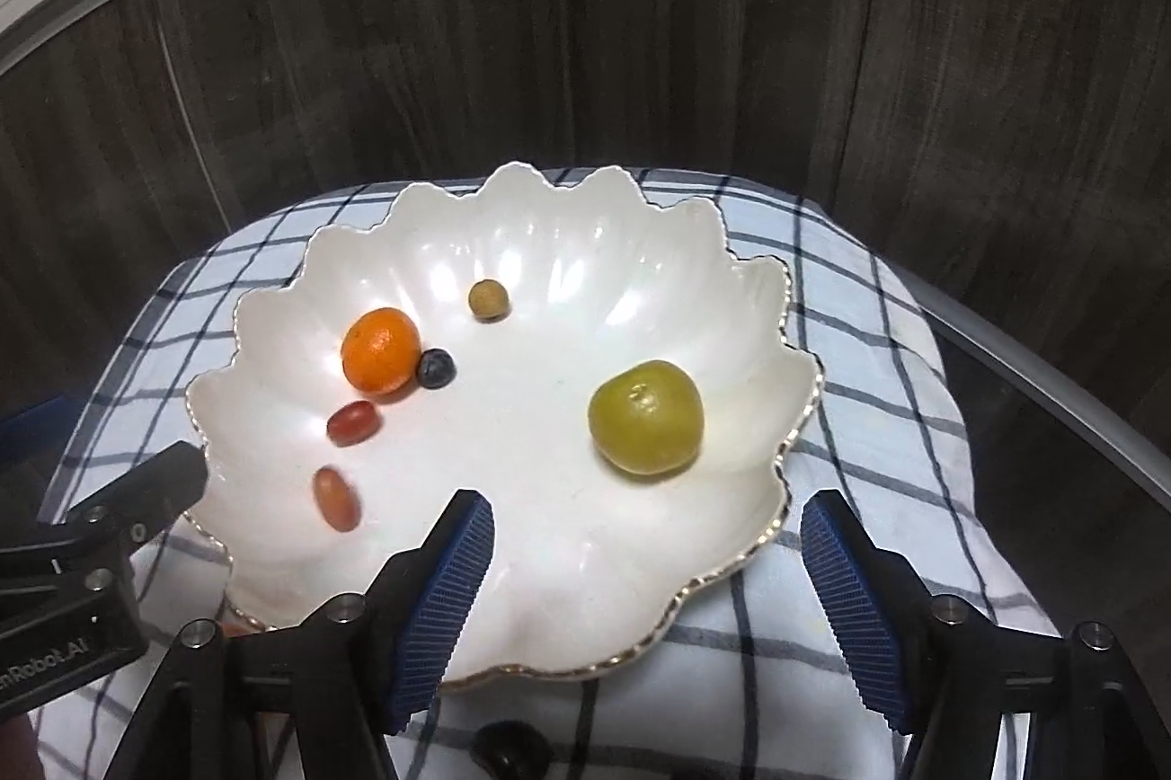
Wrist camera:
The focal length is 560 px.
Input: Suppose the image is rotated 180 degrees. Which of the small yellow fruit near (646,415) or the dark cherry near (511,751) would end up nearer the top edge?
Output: the dark cherry
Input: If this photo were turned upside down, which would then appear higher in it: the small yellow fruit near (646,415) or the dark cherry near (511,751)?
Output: the dark cherry
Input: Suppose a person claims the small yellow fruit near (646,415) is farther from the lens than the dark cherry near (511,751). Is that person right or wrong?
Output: right
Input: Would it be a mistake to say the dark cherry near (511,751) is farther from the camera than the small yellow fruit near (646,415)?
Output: yes
